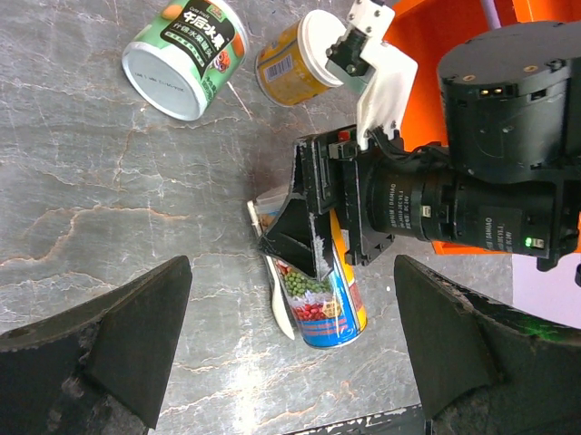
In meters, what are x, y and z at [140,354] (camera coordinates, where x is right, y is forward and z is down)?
(-0.045, 0.102, 0.040)

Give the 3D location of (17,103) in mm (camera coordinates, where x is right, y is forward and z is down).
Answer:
(-174, 219, -71)

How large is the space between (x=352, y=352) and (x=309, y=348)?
70 millimetres

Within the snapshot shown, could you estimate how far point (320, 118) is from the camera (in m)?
0.403

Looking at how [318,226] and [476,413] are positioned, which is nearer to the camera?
[476,413]

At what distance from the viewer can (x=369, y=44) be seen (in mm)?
211

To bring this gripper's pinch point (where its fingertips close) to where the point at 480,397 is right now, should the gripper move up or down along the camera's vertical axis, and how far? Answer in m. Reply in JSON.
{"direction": "down", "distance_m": 0.021}

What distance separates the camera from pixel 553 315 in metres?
0.738

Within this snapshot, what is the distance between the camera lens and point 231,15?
250 mm

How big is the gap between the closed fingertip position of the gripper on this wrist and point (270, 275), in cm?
18.9

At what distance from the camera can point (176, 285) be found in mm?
133

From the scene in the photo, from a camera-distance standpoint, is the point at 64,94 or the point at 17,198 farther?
the point at 64,94

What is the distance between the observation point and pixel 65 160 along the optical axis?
0.234m

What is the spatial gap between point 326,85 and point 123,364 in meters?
0.281

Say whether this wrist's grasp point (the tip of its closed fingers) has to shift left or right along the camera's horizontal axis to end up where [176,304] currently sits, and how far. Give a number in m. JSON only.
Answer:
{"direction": "left", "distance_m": 0.042}

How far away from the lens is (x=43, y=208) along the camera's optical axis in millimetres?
223

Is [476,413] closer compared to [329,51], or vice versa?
[476,413]

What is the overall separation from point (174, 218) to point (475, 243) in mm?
214

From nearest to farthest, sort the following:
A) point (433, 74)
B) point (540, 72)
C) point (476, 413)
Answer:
point (476, 413), point (540, 72), point (433, 74)

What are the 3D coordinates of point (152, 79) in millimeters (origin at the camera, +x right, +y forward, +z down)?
(-101, 248, -97)

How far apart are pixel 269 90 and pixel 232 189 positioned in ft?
0.352

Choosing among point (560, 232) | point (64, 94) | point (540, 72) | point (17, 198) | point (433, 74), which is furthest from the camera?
point (433, 74)

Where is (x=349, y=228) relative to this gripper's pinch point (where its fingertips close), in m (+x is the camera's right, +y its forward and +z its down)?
(0.039, 0.091, -0.011)

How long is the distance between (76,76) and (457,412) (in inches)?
11.31

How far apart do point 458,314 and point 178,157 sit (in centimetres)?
25.1

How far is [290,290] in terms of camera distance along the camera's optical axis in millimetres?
309

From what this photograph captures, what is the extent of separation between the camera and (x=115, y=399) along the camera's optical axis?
8.8 cm
